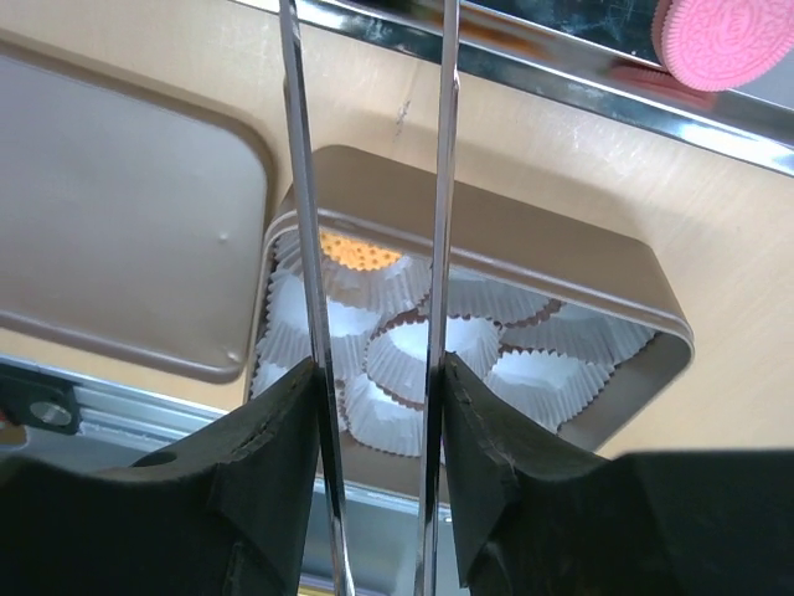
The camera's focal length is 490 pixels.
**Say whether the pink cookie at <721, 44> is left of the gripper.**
no

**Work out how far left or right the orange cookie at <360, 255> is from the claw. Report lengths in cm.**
left by 1.3 cm

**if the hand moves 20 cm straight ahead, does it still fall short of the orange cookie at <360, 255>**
no

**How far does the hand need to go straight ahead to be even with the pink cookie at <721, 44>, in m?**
0.094 m

